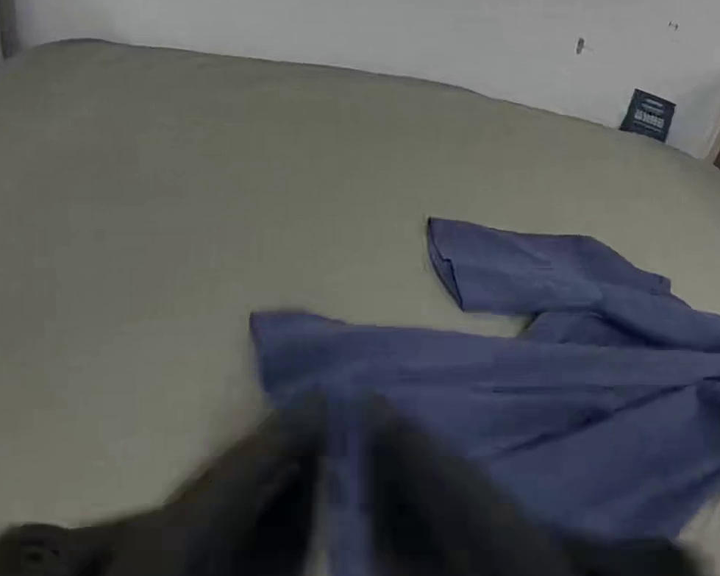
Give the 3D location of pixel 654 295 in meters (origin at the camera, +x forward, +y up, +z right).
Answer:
(0.404, -0.021, 0.335)

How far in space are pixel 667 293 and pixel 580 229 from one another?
159mm

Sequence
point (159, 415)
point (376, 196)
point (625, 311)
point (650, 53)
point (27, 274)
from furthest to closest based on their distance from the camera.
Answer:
1. point (650, 53)
2. point (376, 196)
3. point (625, 311)
4. point (27, 274)
5. point (159, 415)

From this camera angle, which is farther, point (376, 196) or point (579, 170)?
point (579, 170)

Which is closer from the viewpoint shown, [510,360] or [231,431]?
[231,431]

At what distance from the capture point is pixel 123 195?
424 mm

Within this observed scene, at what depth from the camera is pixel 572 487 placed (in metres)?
0.270

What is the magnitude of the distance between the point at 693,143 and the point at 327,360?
1371 millimetres

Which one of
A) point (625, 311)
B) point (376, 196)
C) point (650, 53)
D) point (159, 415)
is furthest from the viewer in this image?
point (650, 53)

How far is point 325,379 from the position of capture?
1.020 ft

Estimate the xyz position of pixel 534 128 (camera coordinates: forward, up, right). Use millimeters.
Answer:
(788, 327, 373)

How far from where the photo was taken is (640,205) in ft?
2.071

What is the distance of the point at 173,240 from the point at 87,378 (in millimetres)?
167

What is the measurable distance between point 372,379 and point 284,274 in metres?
0.139

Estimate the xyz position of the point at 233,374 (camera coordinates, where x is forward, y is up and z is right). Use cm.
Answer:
(31.2, -6.9, -9.7)

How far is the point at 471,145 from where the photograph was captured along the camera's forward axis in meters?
0.662

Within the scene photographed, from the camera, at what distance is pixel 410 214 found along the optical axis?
1.613ft

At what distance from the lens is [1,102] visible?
0.524 m

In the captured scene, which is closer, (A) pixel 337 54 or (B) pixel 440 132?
(B) pixel 440 132

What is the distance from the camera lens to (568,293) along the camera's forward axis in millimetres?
393

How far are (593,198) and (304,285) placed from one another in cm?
51.6

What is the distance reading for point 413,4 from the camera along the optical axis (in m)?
0.803

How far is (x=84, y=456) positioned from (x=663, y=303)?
0.556 metres
